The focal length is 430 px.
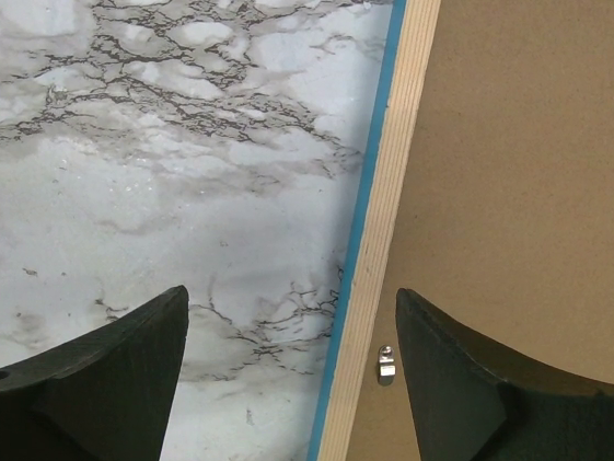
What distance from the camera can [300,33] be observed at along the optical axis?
19.3 centimetres

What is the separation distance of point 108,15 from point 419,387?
0.618 feet

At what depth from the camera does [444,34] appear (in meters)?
0.192

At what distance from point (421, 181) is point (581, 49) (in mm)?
96

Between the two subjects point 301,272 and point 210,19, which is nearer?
point 210,19

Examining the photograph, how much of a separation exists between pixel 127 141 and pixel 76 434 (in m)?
0.145

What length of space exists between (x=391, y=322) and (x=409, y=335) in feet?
0.302

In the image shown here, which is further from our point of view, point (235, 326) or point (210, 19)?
point (235, 326)

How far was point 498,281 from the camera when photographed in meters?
0.217

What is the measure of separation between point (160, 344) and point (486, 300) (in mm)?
167

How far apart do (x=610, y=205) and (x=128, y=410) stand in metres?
0.235

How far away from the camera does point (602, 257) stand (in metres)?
0.221

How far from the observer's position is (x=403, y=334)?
0.135m

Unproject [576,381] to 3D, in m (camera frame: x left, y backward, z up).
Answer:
(-0.045, -0.070, -0.025)

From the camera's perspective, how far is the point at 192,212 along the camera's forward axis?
0.665 feet

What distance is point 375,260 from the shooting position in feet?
0.651

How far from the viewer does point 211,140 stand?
198 mm

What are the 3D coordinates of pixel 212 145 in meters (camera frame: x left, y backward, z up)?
(0.043, -0.198, 0.039)

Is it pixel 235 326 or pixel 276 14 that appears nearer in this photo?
pixel 276 14

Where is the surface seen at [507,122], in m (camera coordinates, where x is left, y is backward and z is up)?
(-0.095, -0.202, 0.051)

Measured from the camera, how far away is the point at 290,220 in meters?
0.209
